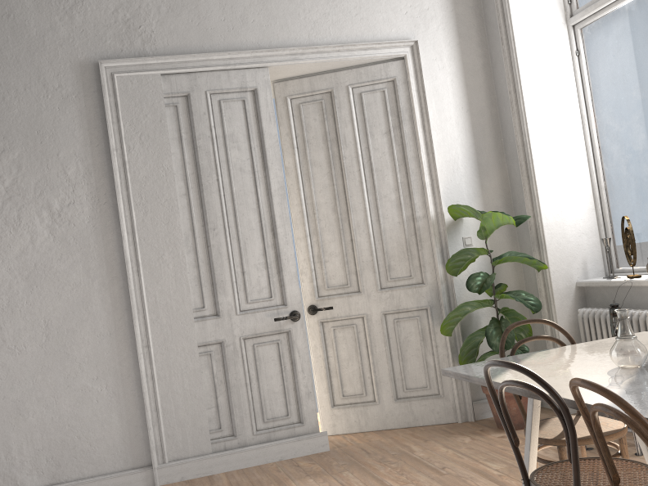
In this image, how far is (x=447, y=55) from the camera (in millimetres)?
5692

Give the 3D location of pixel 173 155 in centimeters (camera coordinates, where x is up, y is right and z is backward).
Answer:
(62, -106, -510)

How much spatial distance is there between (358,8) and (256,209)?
1731mm

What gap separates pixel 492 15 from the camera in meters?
5.68

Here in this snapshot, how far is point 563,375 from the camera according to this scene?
2812 mm

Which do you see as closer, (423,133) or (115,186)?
(115,186)

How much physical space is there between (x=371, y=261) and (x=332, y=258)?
0.30 meters

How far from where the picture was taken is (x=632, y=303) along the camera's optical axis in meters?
5.00

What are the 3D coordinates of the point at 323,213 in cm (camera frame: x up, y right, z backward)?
(23, 0, -569)

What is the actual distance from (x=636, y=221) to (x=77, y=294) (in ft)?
12.8

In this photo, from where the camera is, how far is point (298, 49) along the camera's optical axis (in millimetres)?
5327

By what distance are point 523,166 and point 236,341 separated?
8.16 feet

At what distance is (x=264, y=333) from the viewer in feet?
17.0

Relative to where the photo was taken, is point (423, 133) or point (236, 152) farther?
point (423, 133)

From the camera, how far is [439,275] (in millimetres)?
5535

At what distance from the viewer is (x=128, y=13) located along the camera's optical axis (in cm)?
504

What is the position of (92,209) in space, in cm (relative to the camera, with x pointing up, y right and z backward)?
(23, -158, -489)

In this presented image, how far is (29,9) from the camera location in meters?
4.86

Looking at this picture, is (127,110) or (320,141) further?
(320,141)

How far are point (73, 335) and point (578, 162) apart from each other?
12.6ft

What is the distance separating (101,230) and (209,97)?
1221 mm
